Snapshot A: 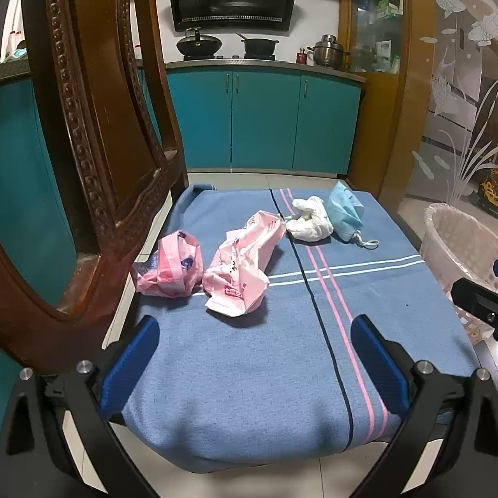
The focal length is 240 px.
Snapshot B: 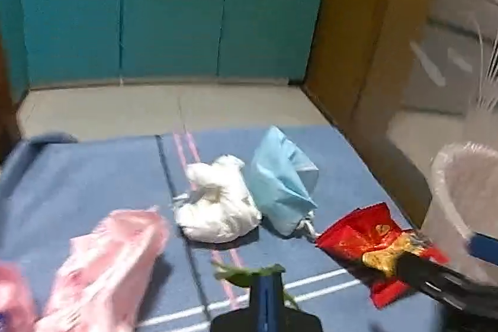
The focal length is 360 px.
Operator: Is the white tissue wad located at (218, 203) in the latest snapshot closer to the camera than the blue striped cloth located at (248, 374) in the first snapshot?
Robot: no
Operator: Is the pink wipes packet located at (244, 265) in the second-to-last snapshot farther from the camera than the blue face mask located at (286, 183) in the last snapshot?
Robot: no
